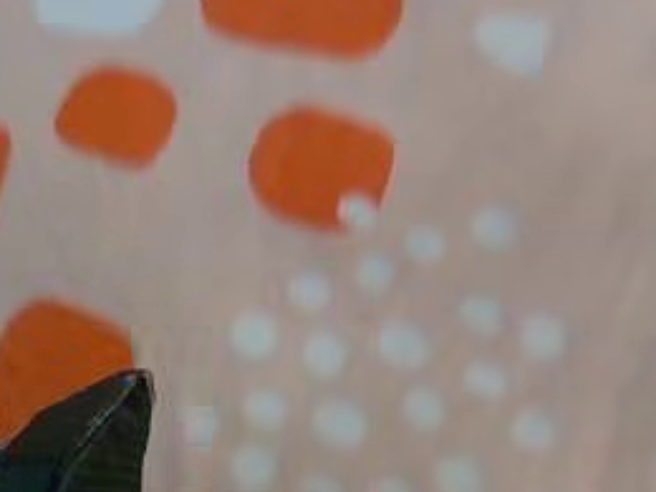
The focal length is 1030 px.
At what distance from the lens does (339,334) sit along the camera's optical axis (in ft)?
0.904

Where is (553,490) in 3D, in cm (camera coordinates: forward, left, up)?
(25.5, -5.7, -6.2)

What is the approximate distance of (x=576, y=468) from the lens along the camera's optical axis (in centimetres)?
25.6

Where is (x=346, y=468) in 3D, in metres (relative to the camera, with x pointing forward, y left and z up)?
(0.270, -0.005, -0.059)

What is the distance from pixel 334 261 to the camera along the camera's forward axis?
279 millimetres

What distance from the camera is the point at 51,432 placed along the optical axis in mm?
94

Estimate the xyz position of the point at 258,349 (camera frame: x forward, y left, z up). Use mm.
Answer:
(280, 19, -28)

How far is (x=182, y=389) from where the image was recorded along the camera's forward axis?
0.284 metres

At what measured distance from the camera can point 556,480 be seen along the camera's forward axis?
0.839ft

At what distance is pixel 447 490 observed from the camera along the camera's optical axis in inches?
10.30

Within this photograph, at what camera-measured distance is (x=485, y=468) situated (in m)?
0.260

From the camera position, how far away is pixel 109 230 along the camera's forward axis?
0.984 feet

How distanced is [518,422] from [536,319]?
1.07 inches
